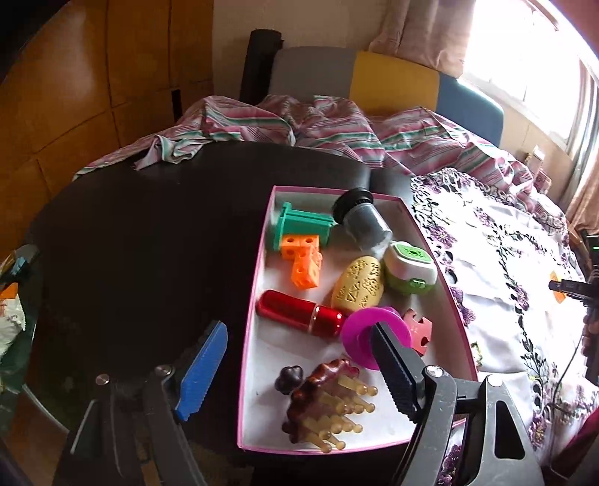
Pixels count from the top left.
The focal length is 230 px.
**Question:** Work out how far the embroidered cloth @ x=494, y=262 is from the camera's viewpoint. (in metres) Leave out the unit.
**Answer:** 0.289

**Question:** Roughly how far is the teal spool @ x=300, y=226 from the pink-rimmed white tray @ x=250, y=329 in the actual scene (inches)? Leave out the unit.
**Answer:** 4.9

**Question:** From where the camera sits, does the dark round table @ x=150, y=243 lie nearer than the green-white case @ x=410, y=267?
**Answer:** no

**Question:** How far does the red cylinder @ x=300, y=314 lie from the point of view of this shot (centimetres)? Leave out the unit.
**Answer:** 17.8

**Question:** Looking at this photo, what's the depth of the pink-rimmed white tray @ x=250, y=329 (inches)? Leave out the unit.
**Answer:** 6.6

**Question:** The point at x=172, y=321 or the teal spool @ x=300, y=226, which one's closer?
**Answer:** point at x=172, y=321

